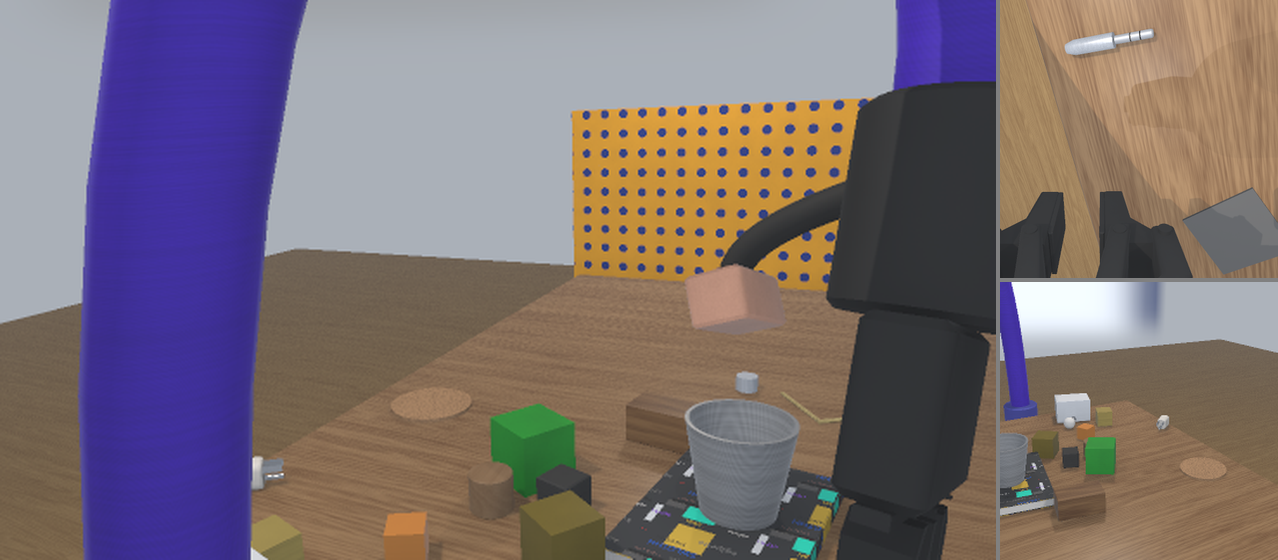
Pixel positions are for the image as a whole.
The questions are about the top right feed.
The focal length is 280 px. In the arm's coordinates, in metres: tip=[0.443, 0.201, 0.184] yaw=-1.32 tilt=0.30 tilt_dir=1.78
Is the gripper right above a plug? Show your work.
Plug: at (1104, 42)
Where the gripper would land: (1136, 128)
Gap right in the image ≈ -0.025 m
Gap up in the image ≈ 0.069 m
Image right, in the arm's axes = (cos(yaw), sin(yaw)) = (cos(-1.32), sin(-1.32)) = (0.248, -0.969)
Image up, in the arm's axes = (-sin(yaw), cos(yaw)) = (0.969, 0.248)
Move = gap right × image right + gap up × image up = -0.025 × (0.248, -0.969) + 0.069 × (0.969, 0.248) = (0.061, 0.041) m
Goal = tip + move = (0.443, 0.201) + (0.061, 0.041) = (0.504, 0.242) m
Length of the move = √(0.061² + 0.041²) = 0.073 m
Lined up (within 0.02 m)? 0.073 ≥ 0.02, so no
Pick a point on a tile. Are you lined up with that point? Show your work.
Tile: at (1239, 232)
Where the gripper would land: (1136, 128)
Gap right in the image ≈ 0.092 m
Gap up in the image ≈ -0.085 m
Image right, in the arm's axes = (cos(yaw), sin(yaw)) = (cos(-1.32), sin(-1.32)) = (0.248, -0.969)
Image up, in the arm's axes = (-sin(yaw), cos(yaw)) = (0.969, 0.248)
Move = gap right × image right + gap up × image up = 0.092 × (0.248, -0.969) + (-0.085) × (0.969, 0.248) = (-0.060, -0.110) m
Goal = tip + move = (0.443, 0.201) + (-0.060, -0.110) = (0.383, 0.091) m
Length of the move = √((-0.060)² + (-0.110)²) = 0.125 m
Lined up (within 0.02 m)? 0.125 ≥ 0.02, so no
